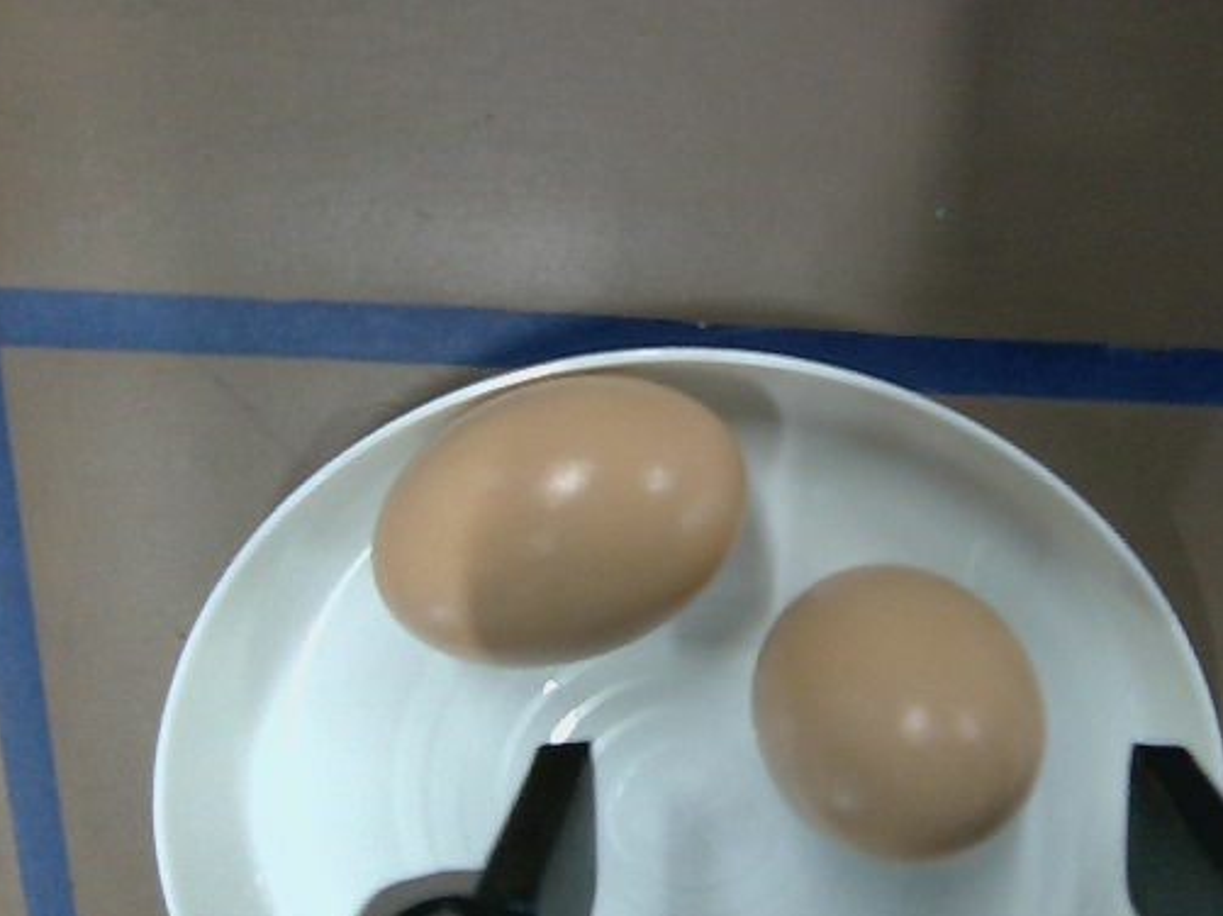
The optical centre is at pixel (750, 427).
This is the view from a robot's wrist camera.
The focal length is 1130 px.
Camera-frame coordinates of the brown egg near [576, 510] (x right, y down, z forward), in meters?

(-0.024, 0.012, 0.157)

